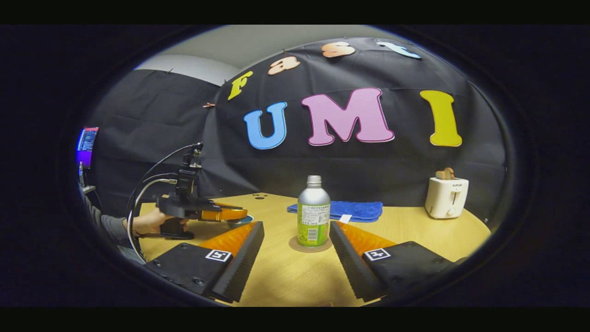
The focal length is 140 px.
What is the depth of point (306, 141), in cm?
65.3
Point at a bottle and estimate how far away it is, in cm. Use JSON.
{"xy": [313, 216], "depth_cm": 24.0}
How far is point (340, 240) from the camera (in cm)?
10.5
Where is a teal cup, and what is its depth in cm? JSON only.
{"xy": [242, 221], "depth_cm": 31.7}
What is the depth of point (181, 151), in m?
0.600
